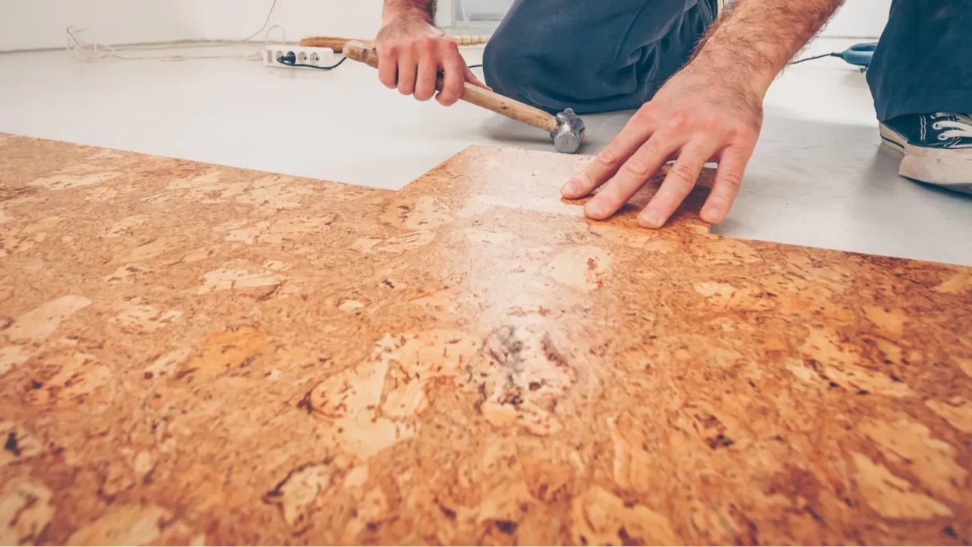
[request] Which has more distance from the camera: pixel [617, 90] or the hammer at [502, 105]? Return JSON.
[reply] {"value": "pixel [617, 90]"}
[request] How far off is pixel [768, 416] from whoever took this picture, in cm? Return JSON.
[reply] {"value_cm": 28.2}
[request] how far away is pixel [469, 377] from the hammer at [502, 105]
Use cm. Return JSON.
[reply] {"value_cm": 36.2}
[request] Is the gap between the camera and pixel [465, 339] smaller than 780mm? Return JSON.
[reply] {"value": true}
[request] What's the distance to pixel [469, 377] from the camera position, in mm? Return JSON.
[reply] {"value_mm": 301}
